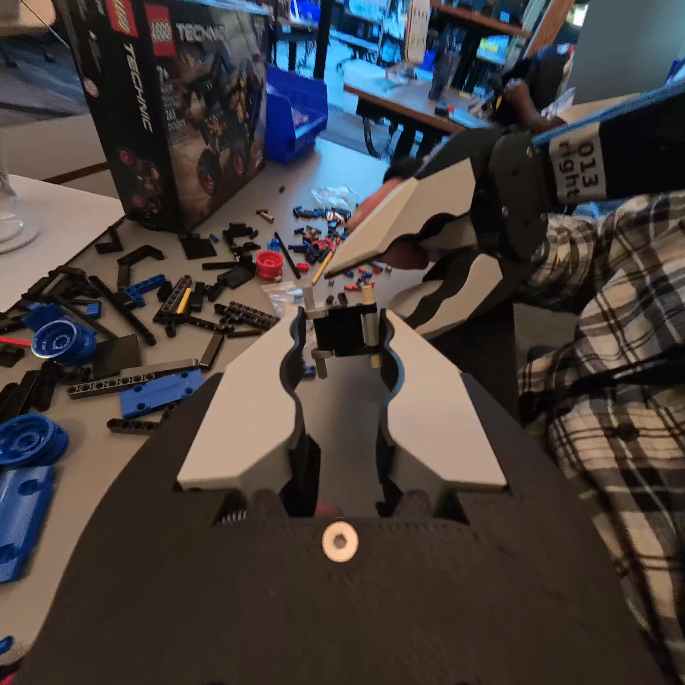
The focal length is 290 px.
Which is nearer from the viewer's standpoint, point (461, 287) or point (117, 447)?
point (461, 287)

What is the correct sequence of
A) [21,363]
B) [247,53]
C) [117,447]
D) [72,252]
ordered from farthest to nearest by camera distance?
[247,53], [72,252], [21,363], [117,447]

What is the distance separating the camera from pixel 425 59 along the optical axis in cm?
485.4

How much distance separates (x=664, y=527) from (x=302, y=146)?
0.68 m

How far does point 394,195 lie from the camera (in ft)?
0.46

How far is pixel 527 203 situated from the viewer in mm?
179

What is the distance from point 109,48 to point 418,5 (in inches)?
85.46

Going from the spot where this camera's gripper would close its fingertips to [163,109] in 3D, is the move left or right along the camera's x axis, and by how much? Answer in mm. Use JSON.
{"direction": "left", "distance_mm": 164}

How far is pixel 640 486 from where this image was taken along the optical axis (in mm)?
184

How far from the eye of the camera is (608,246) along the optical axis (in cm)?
31.0

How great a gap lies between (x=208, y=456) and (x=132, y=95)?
13.56 inches

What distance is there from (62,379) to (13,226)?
0.21 metres

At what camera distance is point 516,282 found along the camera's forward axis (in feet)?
0.62

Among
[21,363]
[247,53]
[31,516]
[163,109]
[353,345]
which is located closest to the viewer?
[353,345]

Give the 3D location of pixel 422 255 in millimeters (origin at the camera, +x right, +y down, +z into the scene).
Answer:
(60, -65, 216)

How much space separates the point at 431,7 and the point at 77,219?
2.68 metres

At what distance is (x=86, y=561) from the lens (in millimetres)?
50

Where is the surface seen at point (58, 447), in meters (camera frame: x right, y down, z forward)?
(-0.183, 0.068, 0.185)

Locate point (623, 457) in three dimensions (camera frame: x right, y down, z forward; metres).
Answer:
(0.191, 0.078, 0.196)

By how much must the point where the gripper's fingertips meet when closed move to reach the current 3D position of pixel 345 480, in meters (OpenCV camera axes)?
(0.002, 0.119, 0.063)

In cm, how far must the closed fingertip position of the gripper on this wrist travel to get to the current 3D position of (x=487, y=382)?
19.6

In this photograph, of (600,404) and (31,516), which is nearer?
(31,516)

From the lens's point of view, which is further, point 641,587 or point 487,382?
point 487,382

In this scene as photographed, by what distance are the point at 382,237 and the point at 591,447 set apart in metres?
0.21

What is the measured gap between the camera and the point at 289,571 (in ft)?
0.15

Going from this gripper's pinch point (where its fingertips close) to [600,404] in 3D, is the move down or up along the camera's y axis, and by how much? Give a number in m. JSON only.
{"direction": "down", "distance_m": 0.063}

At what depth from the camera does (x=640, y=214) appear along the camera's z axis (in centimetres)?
28.0
